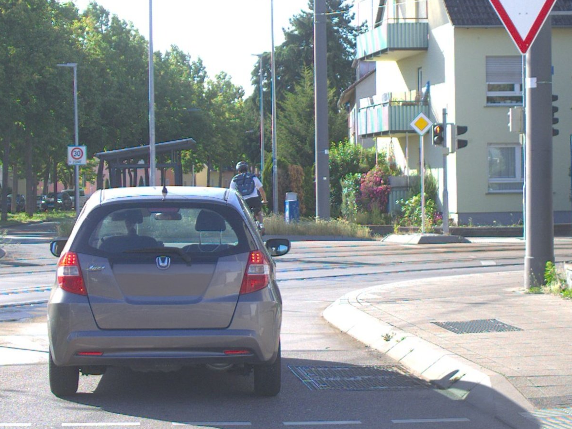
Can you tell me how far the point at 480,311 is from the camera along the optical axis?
17469 mm

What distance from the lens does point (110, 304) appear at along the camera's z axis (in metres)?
11.0

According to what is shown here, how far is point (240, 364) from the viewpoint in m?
11.0

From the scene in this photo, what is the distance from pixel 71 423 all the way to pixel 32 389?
181cm

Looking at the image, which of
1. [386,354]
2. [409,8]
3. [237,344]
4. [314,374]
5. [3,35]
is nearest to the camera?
[237,344]

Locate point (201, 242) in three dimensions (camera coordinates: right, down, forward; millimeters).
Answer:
(-563, 187, 10978)

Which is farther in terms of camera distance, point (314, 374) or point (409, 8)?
point (409, 8)

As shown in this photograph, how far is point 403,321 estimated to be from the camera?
1689 centimetres

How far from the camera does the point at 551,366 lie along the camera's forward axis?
12.6 meters

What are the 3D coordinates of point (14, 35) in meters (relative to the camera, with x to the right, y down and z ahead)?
(-11.05, -7.24, 66.27)

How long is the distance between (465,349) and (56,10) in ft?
184

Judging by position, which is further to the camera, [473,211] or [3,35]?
[3,35]

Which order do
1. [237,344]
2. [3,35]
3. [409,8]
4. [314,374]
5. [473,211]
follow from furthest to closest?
[3,35] > [409,8] > [473,211] > [314,374] > [237,344]

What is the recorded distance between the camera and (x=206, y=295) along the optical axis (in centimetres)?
1089

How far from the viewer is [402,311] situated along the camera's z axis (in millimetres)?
18004

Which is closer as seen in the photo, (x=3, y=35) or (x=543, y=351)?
(x=543, y=351)

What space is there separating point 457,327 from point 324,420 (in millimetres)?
5364

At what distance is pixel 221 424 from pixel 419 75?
48.4 metres

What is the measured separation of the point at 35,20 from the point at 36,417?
2359 inches

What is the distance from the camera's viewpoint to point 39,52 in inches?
2595

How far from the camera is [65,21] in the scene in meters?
76.3

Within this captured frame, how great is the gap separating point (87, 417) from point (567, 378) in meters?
3.46

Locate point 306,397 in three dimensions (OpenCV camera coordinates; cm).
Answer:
(15, 133, 1203)
